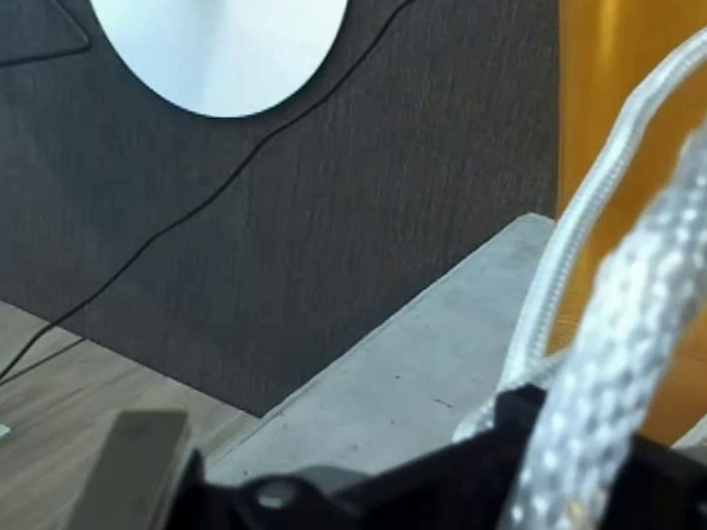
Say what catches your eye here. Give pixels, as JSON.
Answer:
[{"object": "thick braided rope", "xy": [648, 303]}]

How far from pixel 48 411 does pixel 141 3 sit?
855 mm

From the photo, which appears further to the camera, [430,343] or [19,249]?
[19,249]

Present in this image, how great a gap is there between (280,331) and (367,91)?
21.50 inches

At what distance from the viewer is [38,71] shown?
217.7cm

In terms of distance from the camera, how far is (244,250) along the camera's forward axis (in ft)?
6.621

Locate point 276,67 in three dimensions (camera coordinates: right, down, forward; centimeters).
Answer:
(-14.3, -36.5, 185.4)

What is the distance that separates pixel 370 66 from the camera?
1.745 metres

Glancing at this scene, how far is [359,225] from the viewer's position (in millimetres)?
1854

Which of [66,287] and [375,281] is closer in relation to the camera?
[375,281]

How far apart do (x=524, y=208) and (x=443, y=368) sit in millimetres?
610

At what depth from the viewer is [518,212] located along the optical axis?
167.0 cm

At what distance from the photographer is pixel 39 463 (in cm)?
189.2

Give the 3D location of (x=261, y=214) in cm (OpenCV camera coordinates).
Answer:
(-18.3, -9.9, 197.3)

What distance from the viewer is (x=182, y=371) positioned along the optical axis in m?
2.214

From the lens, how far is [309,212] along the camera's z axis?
1907mm

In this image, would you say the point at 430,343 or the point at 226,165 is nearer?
the point at 430,343

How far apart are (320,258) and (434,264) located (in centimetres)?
25.0
